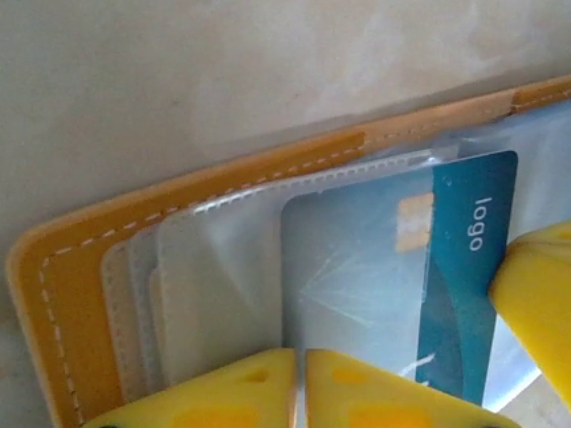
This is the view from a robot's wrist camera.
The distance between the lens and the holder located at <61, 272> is 6.6 centimeters.
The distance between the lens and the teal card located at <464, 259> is 11.0 centimeters.
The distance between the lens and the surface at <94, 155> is 6.7 centimeters.
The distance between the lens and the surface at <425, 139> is 9.9 centimeters.
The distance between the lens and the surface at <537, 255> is 10.7 centimeters.
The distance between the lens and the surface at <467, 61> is 10.3 centimeters.
